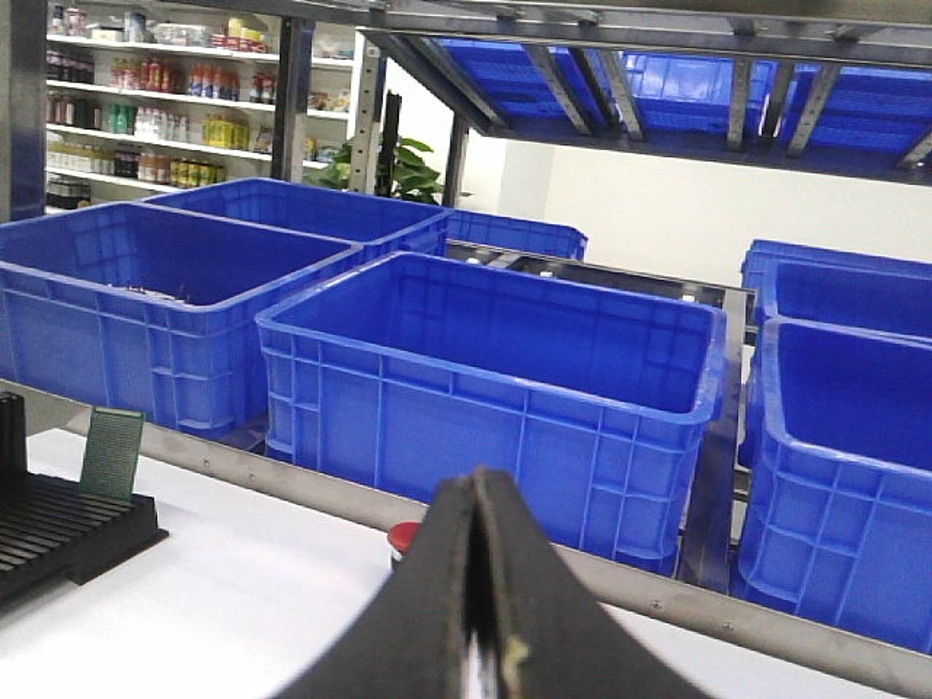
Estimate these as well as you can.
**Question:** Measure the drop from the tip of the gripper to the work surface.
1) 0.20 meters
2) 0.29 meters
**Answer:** 2)

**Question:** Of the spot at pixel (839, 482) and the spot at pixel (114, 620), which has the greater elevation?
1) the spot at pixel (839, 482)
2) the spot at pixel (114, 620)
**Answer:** 1)

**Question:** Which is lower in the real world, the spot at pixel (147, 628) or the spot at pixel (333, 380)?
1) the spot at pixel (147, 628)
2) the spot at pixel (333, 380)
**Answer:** 1)

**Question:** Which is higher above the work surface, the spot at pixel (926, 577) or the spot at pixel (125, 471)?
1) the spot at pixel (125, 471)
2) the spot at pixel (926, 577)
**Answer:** 2)

